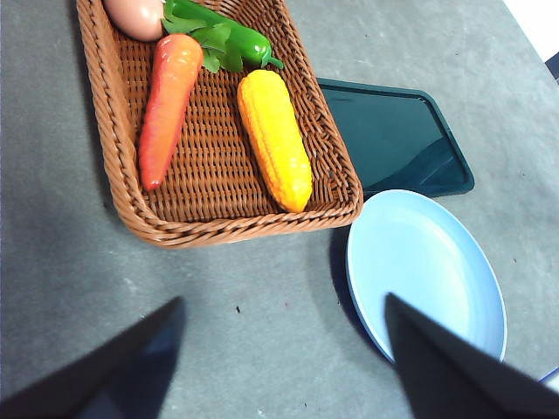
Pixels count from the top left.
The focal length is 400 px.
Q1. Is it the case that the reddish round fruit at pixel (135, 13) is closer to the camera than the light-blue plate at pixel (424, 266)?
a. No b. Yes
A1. b

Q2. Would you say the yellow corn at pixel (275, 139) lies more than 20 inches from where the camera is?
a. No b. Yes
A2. a

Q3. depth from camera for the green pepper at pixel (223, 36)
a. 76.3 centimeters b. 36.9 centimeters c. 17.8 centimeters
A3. b

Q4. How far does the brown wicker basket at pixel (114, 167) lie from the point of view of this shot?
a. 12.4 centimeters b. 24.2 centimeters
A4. b

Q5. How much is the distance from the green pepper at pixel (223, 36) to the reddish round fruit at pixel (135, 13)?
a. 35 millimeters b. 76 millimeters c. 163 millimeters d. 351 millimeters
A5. b

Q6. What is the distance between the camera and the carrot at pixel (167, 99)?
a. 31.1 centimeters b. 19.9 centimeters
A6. a

